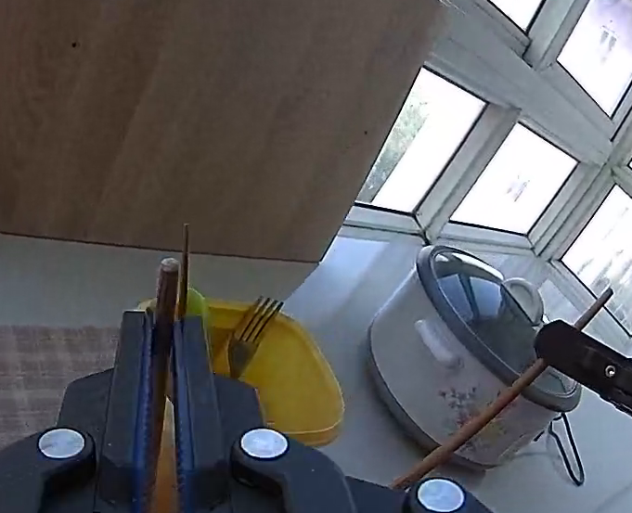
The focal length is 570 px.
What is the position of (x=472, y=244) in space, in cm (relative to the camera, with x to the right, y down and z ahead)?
(39.7, -2.2, 140.2)

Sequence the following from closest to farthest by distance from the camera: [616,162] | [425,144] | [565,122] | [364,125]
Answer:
[364,125] < [425,144] < [565,122] < [616,162]

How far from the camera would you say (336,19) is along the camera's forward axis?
0.61 m

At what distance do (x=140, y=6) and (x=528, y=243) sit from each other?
60.09 inches

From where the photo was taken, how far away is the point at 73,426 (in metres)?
0.08

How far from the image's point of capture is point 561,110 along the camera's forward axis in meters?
1.18

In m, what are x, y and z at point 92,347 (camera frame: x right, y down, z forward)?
(-0.194, 0.084, 0.475)

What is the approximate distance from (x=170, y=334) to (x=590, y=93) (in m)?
1.50

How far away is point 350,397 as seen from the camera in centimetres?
64.8

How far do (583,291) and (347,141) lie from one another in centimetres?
127.3

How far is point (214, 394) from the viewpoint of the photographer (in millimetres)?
93

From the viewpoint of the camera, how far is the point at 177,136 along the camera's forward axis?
576 millimetres

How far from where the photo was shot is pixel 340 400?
384mm

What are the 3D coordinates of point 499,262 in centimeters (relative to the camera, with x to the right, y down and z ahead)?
(48.4, 2.7, 144.4)

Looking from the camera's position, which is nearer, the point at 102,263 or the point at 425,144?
the point at 102,263

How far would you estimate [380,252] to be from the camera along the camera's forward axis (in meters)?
1.03

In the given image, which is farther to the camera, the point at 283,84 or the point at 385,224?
the point at 385,224

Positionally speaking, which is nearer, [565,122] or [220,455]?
[220,455]

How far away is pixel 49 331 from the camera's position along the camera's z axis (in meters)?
0.46

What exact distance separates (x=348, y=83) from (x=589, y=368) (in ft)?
1.73

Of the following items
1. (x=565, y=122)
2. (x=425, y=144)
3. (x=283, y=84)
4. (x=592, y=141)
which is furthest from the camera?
(x=592, y=141)

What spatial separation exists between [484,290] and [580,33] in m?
0.80

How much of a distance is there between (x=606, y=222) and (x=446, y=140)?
88.7 centimetres
